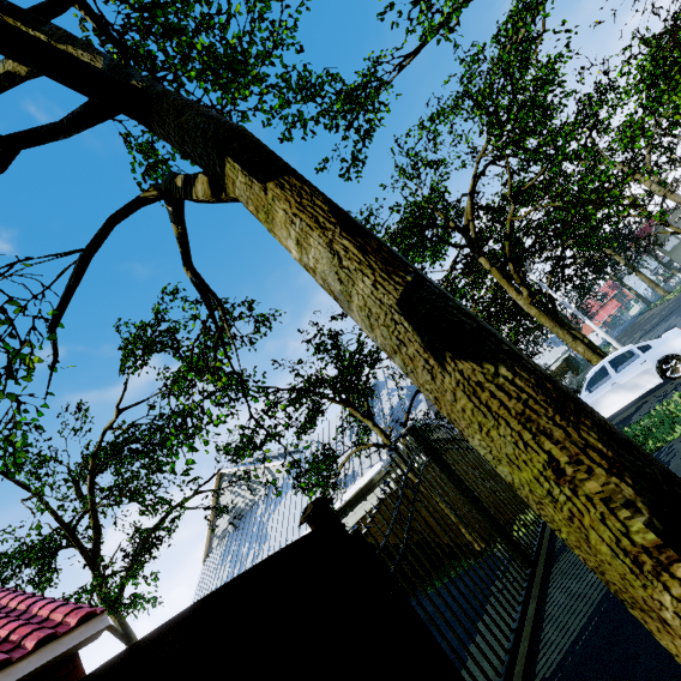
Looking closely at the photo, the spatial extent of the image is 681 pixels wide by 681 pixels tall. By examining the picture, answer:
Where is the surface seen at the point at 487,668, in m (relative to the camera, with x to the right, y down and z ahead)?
(1.81, 4.03, 4.60)

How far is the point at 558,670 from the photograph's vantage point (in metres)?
3.72

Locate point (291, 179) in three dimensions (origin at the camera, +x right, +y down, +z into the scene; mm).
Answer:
(-312, -1040, 2511)

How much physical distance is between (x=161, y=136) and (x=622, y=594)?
426cm

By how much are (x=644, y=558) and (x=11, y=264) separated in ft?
18.6

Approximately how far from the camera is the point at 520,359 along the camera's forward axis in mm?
1812

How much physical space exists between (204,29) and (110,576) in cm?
1791

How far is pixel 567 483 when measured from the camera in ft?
5.24

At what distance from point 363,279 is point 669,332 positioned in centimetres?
1250

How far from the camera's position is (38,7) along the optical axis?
453 cm

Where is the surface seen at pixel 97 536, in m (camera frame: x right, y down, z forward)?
(-10.90, 8.83, 17.03)

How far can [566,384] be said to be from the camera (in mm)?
25810

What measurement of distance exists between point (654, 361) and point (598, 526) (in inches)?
462

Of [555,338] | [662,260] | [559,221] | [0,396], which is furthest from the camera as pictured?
[555,338]

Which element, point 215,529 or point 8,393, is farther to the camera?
point 215,529

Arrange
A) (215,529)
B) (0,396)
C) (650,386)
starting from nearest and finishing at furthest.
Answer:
(0,396)
(650,386)
(215,529)

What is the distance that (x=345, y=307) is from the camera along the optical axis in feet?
7.68

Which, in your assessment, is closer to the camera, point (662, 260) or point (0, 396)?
point (0, 396)

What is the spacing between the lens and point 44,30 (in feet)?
13.5

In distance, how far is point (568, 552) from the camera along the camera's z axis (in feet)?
19.1

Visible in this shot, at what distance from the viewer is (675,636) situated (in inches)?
57.2

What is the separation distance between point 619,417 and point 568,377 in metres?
21.7

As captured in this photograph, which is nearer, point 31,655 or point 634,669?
point 634,669
